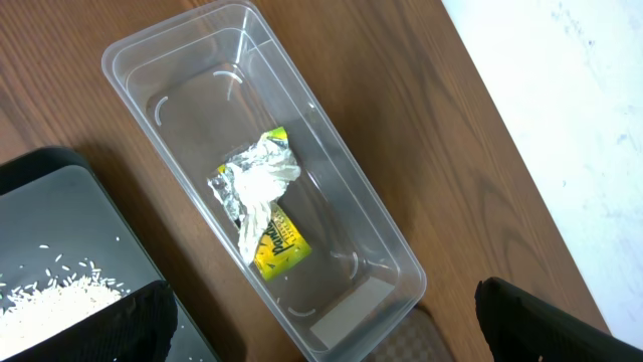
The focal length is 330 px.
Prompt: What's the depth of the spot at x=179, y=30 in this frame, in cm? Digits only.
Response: 25.8

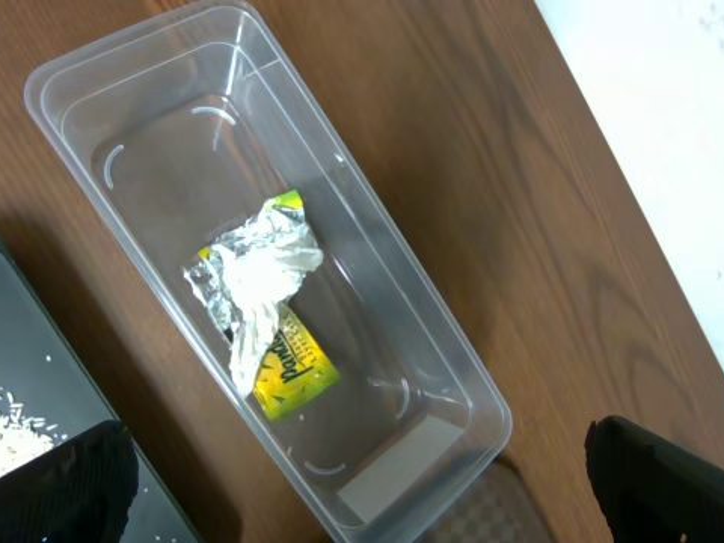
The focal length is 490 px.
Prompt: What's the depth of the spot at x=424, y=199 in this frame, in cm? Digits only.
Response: 42.4

